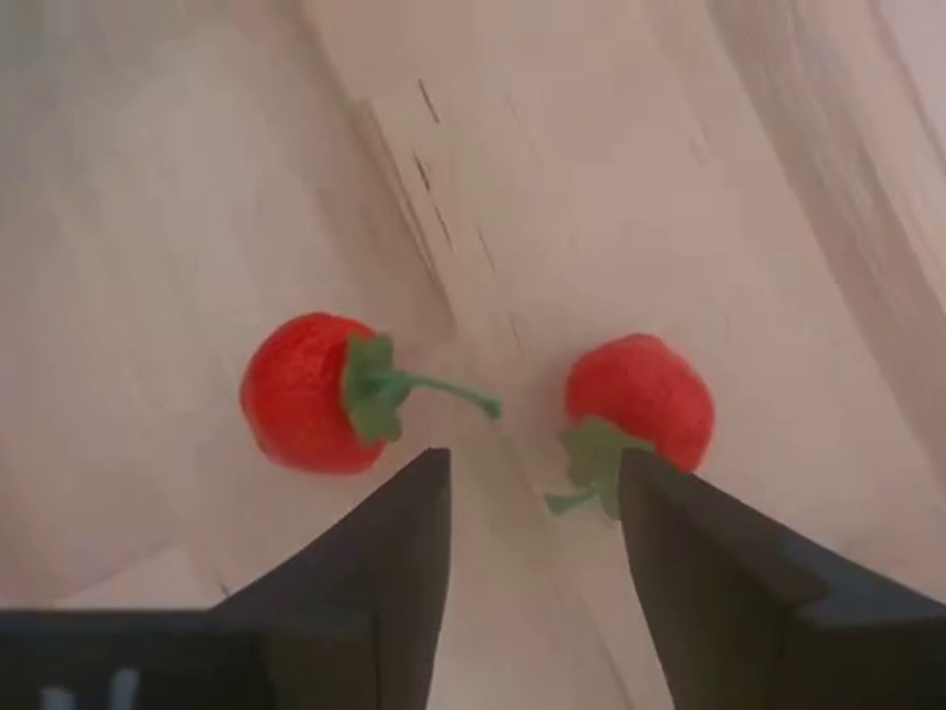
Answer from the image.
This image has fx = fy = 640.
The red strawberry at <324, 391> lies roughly 59 mm from the fingertips.
